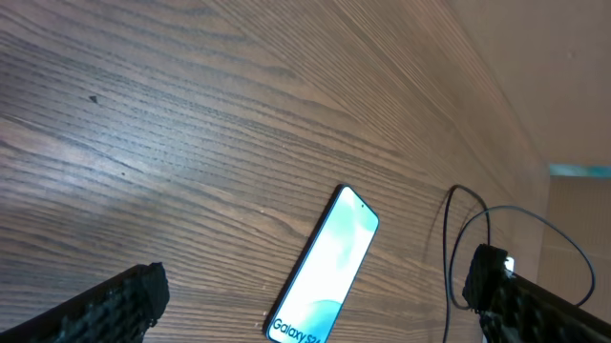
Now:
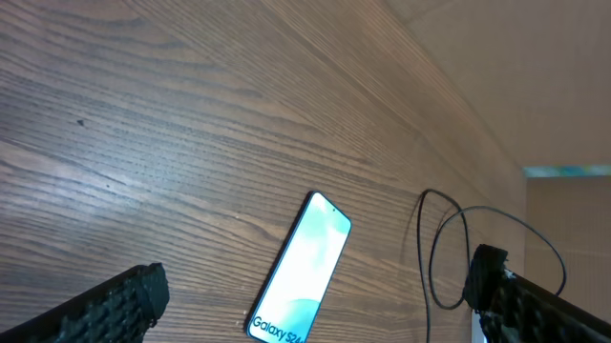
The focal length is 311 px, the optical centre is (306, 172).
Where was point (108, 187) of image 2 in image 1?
[123, 175]
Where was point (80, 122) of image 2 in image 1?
[93, 98]
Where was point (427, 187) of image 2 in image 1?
[455, 183]
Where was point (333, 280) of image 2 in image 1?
[356, 280]
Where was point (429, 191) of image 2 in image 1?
[457, 188]
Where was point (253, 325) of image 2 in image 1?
[273, 327]
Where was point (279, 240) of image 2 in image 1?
[304, 237]
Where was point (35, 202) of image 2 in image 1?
[41, 190]
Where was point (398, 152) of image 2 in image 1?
[430, 145]
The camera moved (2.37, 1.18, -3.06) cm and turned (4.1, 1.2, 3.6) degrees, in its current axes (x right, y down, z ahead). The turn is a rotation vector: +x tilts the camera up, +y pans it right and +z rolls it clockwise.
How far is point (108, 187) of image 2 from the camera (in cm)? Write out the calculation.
In image 1: (123, 175)
Lens distortion: small
Without the rotation = (123, 175) rotated by (-4.1, -1.2, -3.6) degrees = (115, 209)
Disparity in y = 209 - 187 = 22 px
Pixels from centre = 209 - 172 = 37 px
Depth = (focal length × move down - pixels from centre × move ahead) / disparity = (311 × 1.18 - 37 × (-3.06)) / 22 = (366.98 - (-113.22)) / 22 = 480.2 / 22 = 21.8 cm
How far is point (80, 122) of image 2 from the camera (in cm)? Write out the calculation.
In image 1: (93, 98)
Lens distortion: small
Without the rotation = (93, 98) rotated by (-4.1, -1.2, -3.6) degrees = (83, 134)
Disparity in y = 134 - 122 = 12 px
Pixels from centre = 134 - 172 = -38 px
Depth = (focal length × move down - pixels from centre × move ahead) / disparity = (311 × 1.18 - (-38) × (-3.06)) / 12 = (366.98 - 116.28) / 12 = 250.7 / 12 = 20.9 cm
